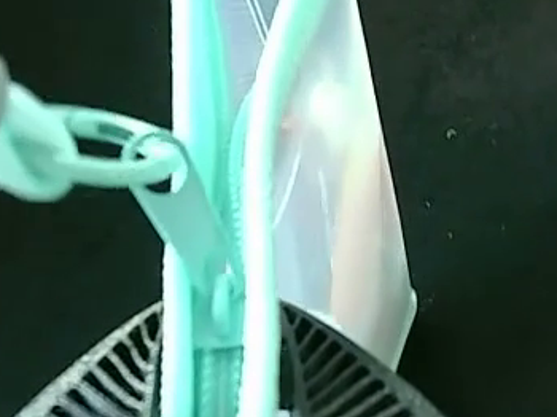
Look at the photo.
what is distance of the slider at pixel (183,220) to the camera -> I'd estimate 12.2 cm.
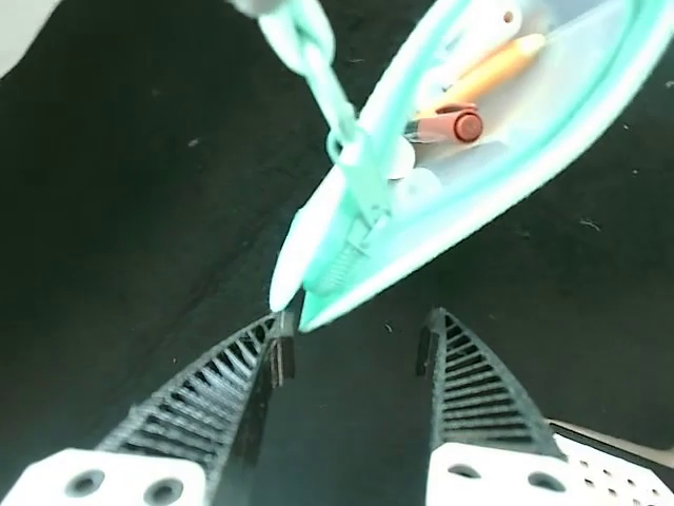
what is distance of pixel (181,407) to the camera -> I'd estimate 9.5 cm.
